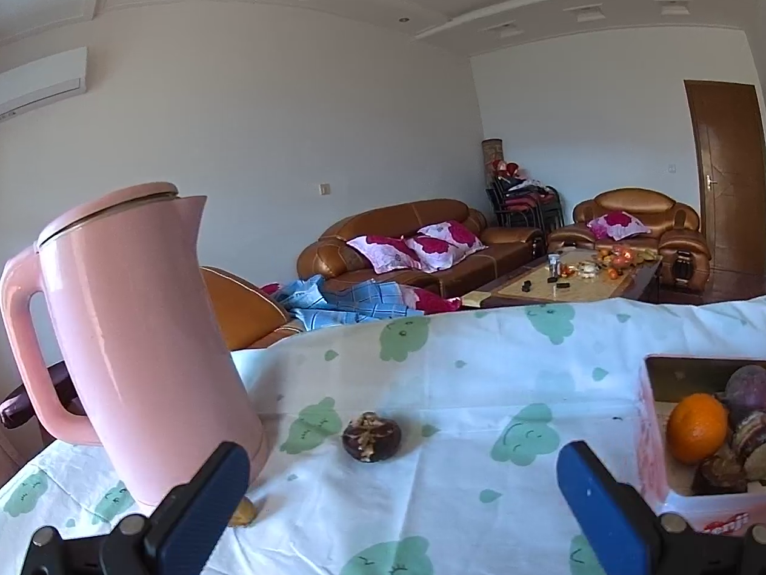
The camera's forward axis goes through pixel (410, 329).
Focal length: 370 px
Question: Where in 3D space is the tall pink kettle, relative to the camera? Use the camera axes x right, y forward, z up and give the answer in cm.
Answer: (-15.7, 20.5, -3.6)

